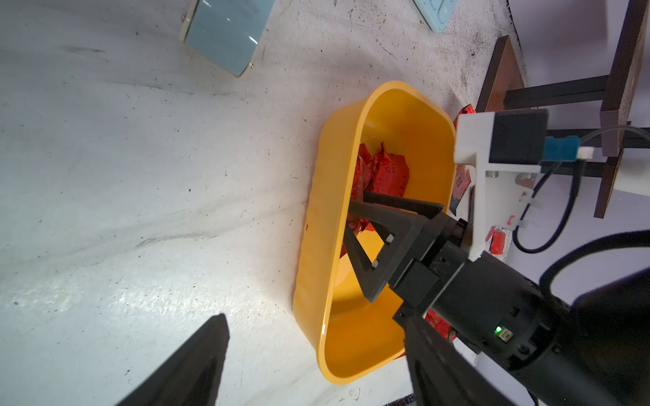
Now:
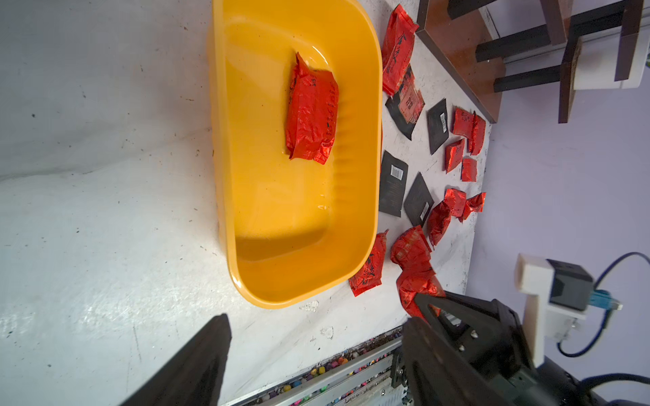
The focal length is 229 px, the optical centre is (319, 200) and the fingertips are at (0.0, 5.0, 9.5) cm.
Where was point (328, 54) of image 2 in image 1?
[404, 143]
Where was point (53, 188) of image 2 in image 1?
[187, 249]
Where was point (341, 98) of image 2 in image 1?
[409, 181]
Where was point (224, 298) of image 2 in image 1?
[282, 354]
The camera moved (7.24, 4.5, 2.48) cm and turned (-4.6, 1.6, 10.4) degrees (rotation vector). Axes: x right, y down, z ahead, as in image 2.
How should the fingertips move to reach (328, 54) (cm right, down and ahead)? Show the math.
Same point in image 1: (404, 143)
Lens distortion: small
With the camera's turn undone = (404, 143) rotated by (4.6, -1.6, -10.4) degrees = (385, 110)
Parallax in x = 385 - 328 = 57 px
Pixels from centre = 385 - 319 = 66 px
Depth = (focal length * move right - pixels from centre * move ahead) / parallax = (229 * 7.24 - 66 * 2.48) / 57 = (1657.96 - 163.68) / 57 = 1494.28 / 57 = 26.2 cm
Right of the camera: about 1.1 cm
Down from the camera: about -15.6 cm
Offset = (right, down, depth) - fingertips = (1.1, -15.6, 26.2) - (0.0, 5.0, 9.5) = (1.1, -20.6, 16.7) cm
Would the fingertips close on that exact spot? no
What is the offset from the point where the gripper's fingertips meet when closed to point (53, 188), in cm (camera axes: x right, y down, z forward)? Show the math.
Same point in image 1: (187, 249)
Lens distortion: small
With the camera's turn undone = (187, 249) rotated by (4.6, -1.6, -10.4) degrees = (190, 254)
Parallax in x = 190 - 53 = 137 px
Pixels from centre = 190 - 319 = -129 px
Depth = (focal length * move right - pixels from centre * move ahead) / parallax = (229 * 7.24 - (-129) * 2.48) / 137 = (1657.96 - (-319.92)) / 137 = 1977.88 / 137 = 14.4 cm
Right of the camera: about -16.9 cm
Down from the camera: about -0.7 cm
Offset = (right, down, depth) - fingertips = (-16.9, -0.7, 14.4) - (0.0, 5.0, 9.5) = (-16.9, -5.7, 4.9) cm
Would the fingertips close on that exact spot? no
